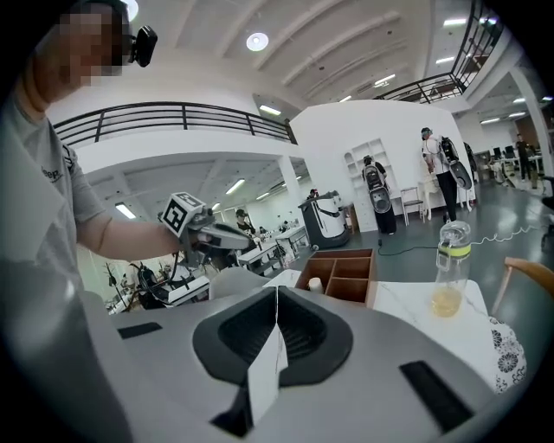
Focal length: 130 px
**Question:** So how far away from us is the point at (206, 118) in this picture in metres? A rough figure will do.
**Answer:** 2.0 m

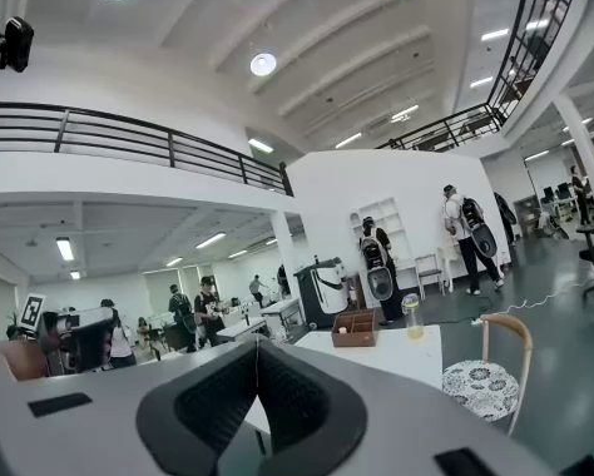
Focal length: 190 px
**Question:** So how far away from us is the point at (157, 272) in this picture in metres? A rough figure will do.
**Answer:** 5.7 m

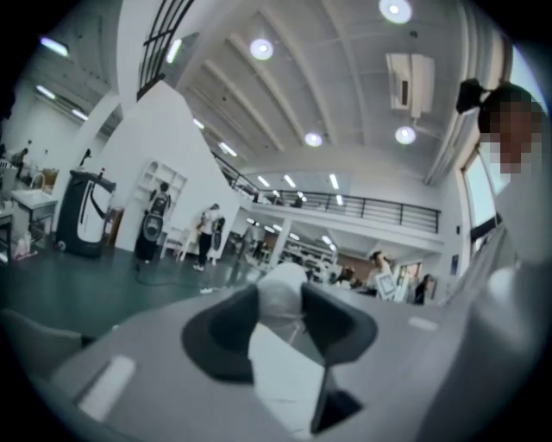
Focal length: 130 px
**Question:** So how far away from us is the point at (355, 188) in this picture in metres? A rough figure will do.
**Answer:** 4.3 m

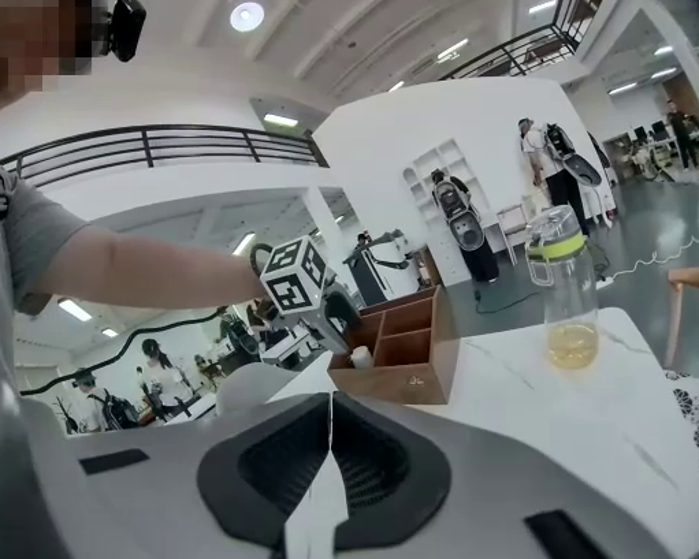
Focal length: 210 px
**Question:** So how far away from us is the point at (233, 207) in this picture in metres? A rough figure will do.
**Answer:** 2.9 m

